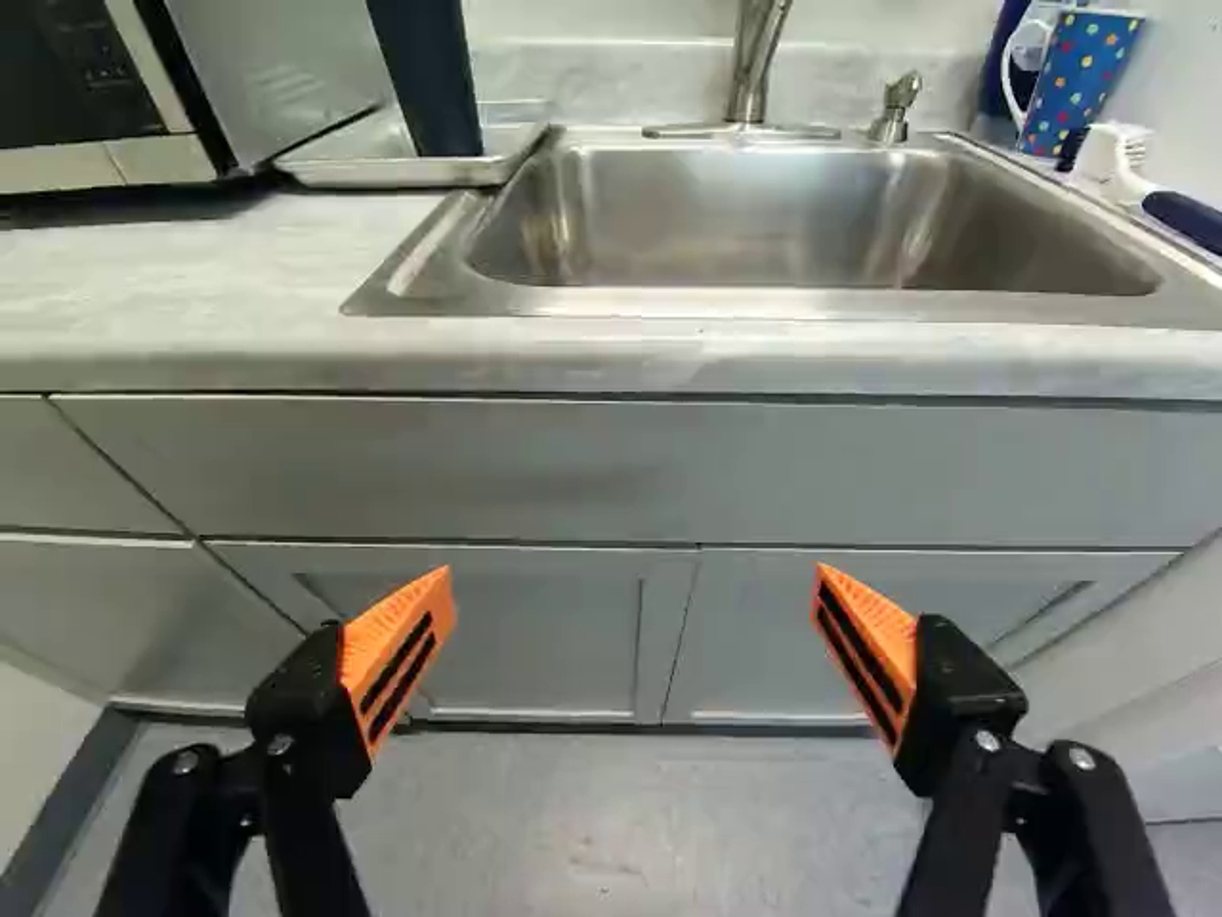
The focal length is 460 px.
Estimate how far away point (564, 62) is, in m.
0.61
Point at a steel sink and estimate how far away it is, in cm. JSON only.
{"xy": [764, 218], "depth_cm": 62.0}
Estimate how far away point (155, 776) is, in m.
0.10
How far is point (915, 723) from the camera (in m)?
0.12
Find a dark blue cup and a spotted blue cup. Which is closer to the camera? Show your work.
Dark blue cup: pixel (424, 73), depth: about 42.7 cm
Spotted blue cup: pixel (1077, 81), depth: about 48.8 cm
Depths: 42.7 < 48.8
Closer to the camera: dark blue cup
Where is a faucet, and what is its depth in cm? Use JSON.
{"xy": [753, 58], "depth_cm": 58.9}
